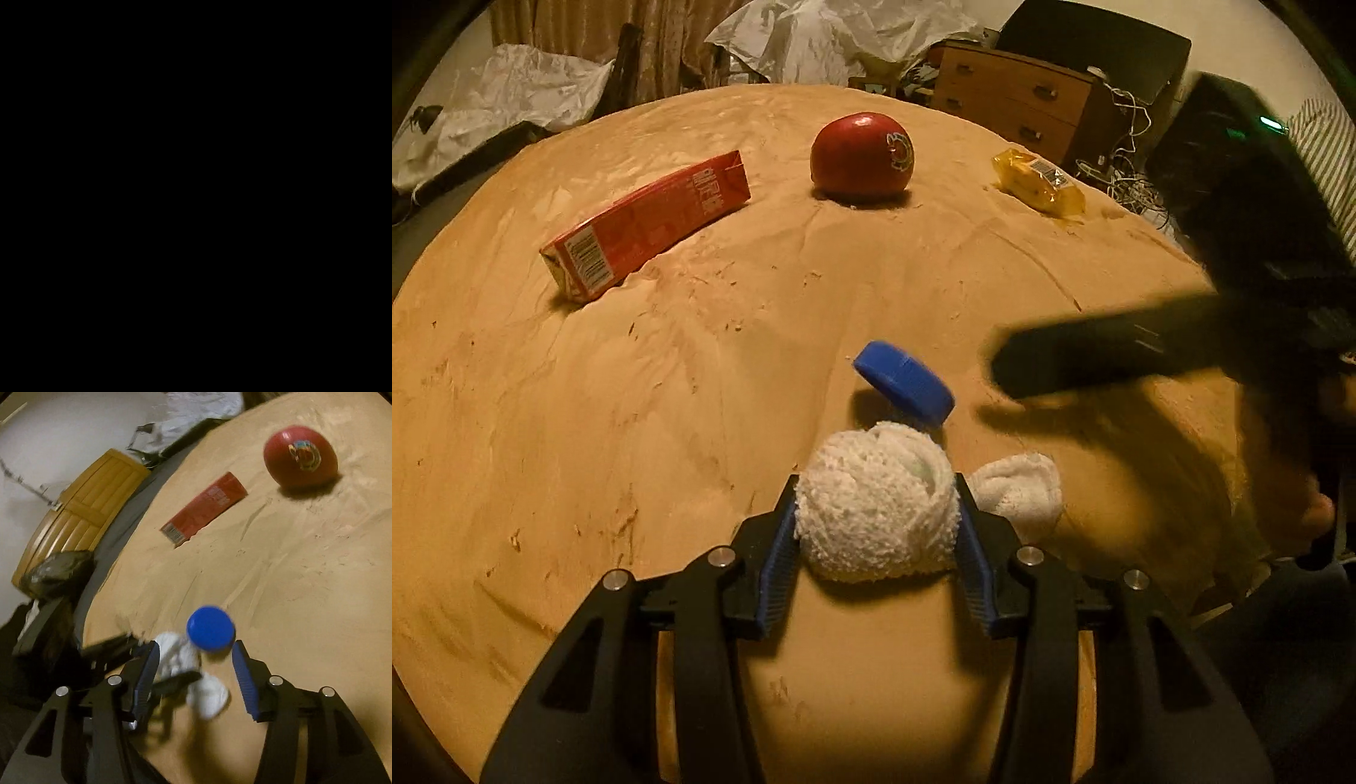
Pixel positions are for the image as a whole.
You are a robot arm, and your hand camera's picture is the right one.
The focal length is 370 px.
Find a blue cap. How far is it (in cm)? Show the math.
Position in the image: (905, 386)
Edges: (865, 345), (946, 419)
Size in the image = sqrt((946 - 865)^2 + (419 - 345)^2) = 110 px
Physical size ≈ 3.6 cm
Distance = focal length * physical size / size in the image = 370 * 3.6 / 110 = 12.1 cm
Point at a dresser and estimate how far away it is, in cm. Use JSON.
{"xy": [1019, 108], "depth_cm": 100.5}
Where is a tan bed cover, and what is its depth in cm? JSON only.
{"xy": [633, 392], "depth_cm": 12.0}
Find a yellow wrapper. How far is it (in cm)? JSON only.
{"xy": [1040, 180], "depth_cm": 28.6}
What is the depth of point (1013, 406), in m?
0.152
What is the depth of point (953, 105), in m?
1.249
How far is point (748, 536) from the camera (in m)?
0.084
